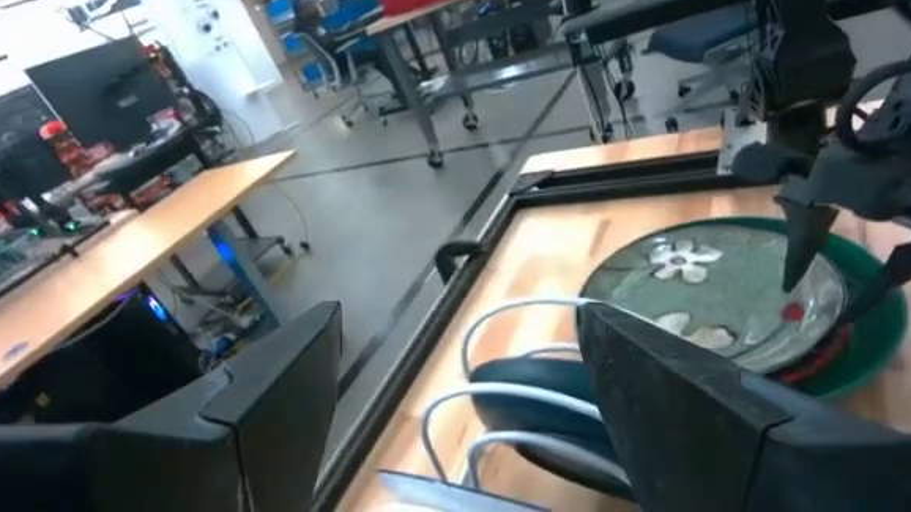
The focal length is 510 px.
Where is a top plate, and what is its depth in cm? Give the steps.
Location: (694, 276)
Edges: (633, 243), (828, 330)
Apparent span = √((828 - 633)² + (330 - 243)²) = 214 px
Physical span ≈ 19.9 cm
Depth = focal length · physical span / apparent span = 510 · 19.9 / 214 = 47.4 cm
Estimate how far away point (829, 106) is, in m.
0.59
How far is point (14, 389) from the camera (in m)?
1.79
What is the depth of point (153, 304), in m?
2.40
